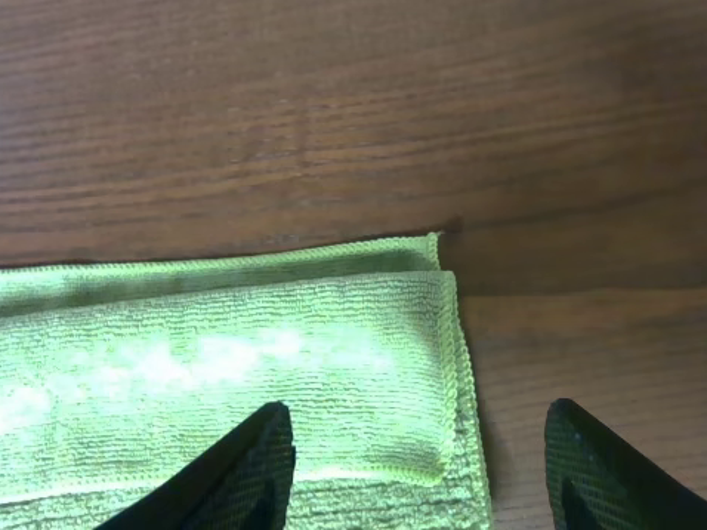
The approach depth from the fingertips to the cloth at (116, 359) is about 0.068 m.
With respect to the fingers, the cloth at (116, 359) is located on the left.
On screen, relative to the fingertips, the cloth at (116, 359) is higher.
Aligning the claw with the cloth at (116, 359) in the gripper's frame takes 0.107 m left and 0.032 m down.
